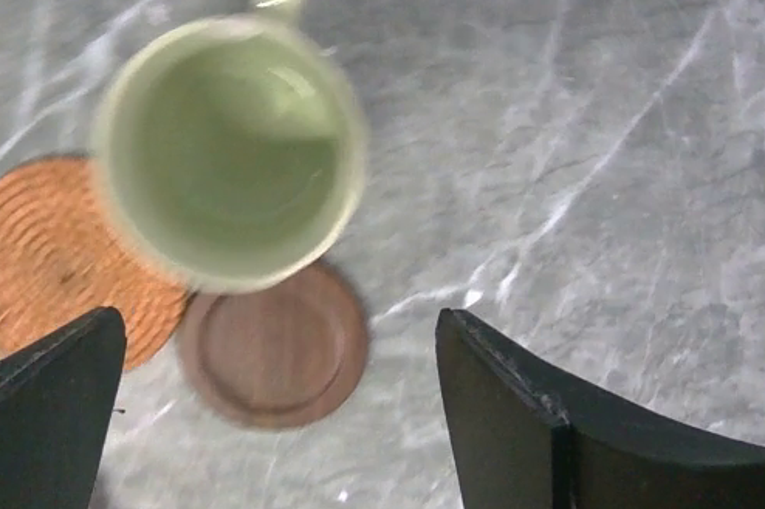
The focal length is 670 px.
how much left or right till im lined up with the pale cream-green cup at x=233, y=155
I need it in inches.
1.1 inches to the left or so.
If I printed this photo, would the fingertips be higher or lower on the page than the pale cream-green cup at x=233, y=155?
In the photo, the fingertips appear lower than the pale cream-green cup at x=233, y=155.
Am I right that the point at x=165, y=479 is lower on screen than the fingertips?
Yes.
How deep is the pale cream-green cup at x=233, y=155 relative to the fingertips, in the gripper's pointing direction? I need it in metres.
Approx. 0.143 metres.
